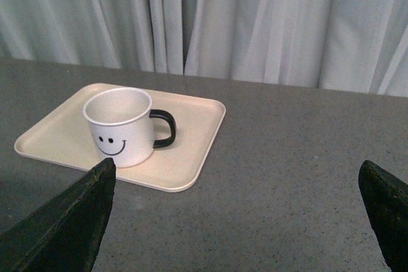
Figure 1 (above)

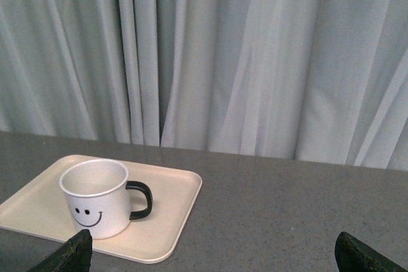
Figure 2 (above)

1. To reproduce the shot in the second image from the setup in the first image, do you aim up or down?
up
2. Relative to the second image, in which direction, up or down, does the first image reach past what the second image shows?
down
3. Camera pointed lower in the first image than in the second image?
yes
